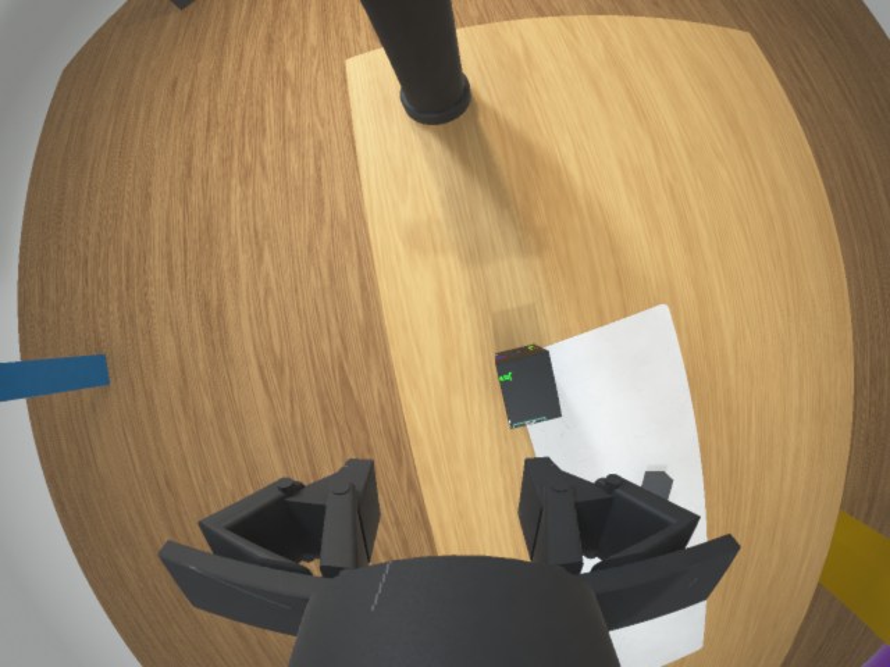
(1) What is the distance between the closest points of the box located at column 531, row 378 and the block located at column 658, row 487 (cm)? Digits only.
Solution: 17.0
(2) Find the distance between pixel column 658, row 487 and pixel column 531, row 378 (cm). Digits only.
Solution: 23.8
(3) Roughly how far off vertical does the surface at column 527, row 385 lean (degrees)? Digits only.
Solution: 90
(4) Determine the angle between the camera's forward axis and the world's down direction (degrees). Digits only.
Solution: 8
